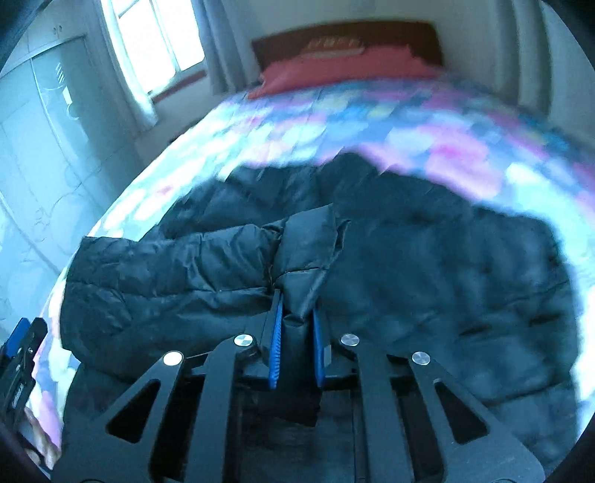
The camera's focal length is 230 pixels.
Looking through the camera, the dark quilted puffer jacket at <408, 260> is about 17 cm away.
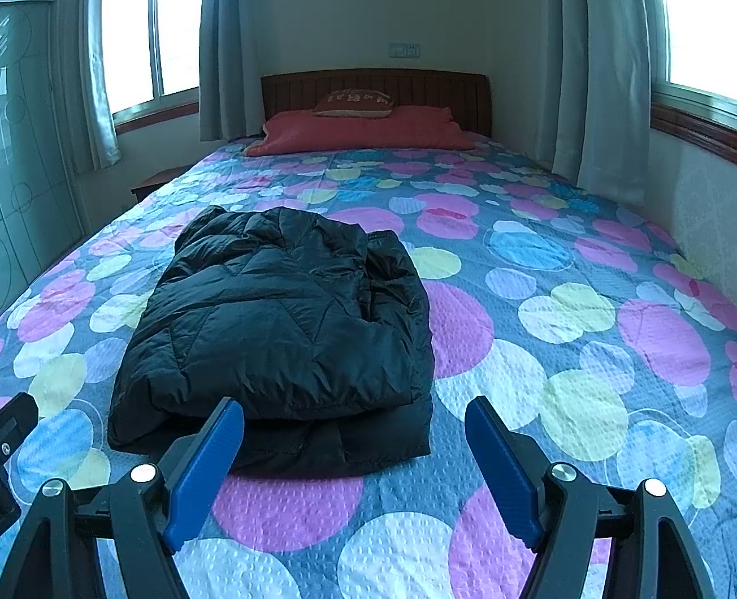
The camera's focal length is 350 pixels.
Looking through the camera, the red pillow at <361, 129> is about 133 cm away.
